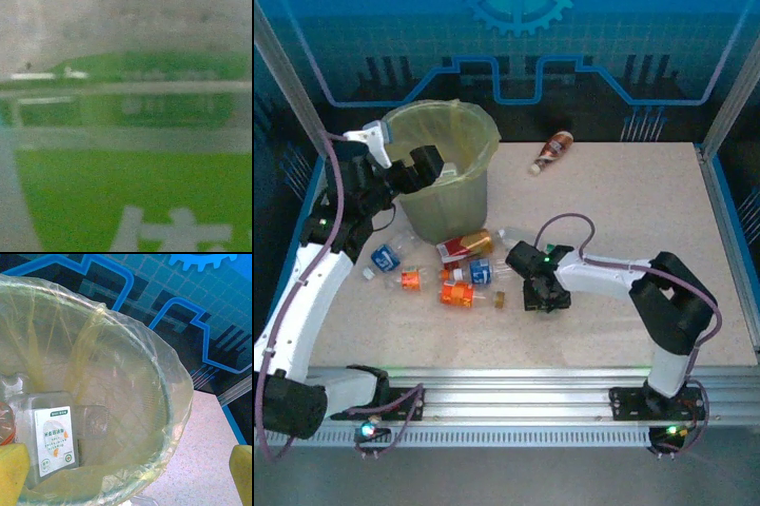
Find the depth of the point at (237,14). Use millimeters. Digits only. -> 79
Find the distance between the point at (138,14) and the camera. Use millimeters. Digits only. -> 83
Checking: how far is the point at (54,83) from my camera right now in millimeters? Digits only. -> 94
